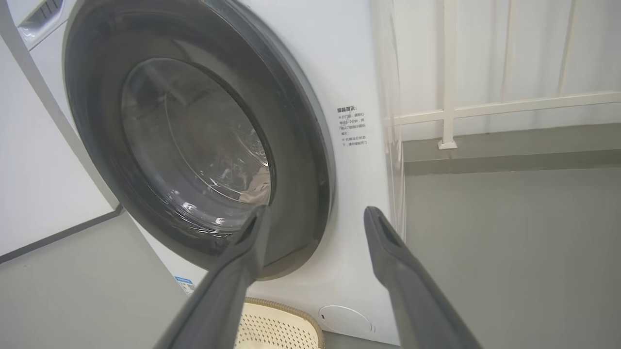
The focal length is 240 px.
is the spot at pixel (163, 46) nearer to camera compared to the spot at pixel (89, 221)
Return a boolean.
true
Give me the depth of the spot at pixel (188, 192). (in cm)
51.1
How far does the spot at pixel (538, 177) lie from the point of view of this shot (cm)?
89.4
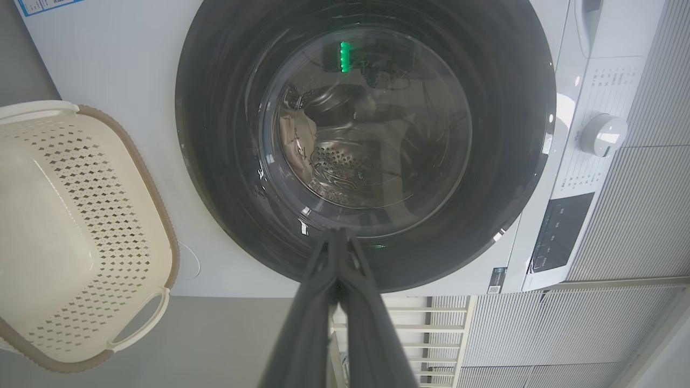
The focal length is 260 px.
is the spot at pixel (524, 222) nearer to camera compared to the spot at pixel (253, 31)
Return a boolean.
false
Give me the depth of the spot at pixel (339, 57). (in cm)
34.2
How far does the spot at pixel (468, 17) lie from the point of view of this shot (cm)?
27.9
